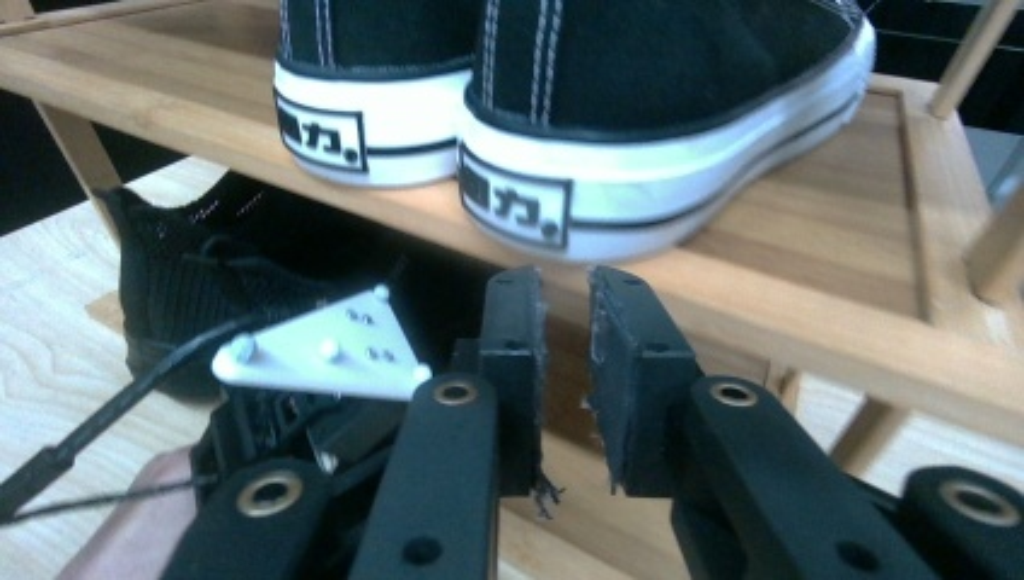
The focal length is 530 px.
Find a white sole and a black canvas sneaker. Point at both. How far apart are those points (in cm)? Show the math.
White sole: at (368, 131), depth ≈ 15.6 cm
Black canvas sneaker: at (646, 100), depth ≈ 12.3 cm
Offset across the image ≈ 7.4 cm
Depth offset = 15.6 - 12.3 = 3.3 cm
Total distance = sqrt(offset across the image^2 + depth offset^2) = sqrt(7.4^2 + 3.3^2) = 8.1 cm
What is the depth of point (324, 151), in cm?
16.1
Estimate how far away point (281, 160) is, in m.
0.179
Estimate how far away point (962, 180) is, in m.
0.176
